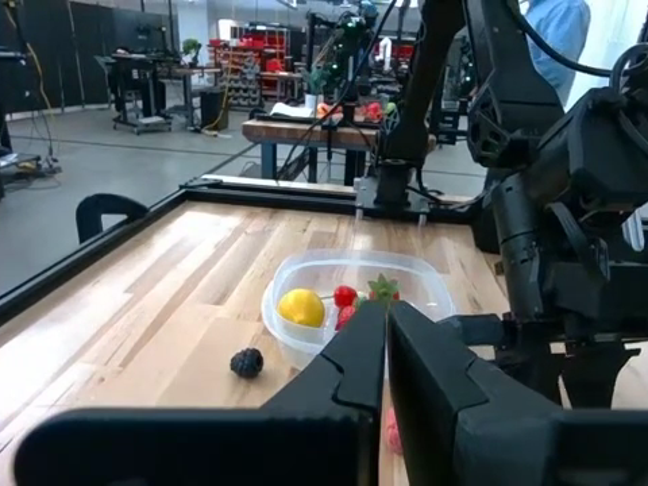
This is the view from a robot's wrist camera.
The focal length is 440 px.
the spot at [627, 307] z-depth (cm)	25.9
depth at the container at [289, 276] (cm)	49.3
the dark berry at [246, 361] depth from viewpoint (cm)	36.0
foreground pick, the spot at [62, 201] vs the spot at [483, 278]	spot at [483, 278]
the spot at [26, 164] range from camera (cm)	331.8
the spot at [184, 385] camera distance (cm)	34.8
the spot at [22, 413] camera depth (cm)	32.0
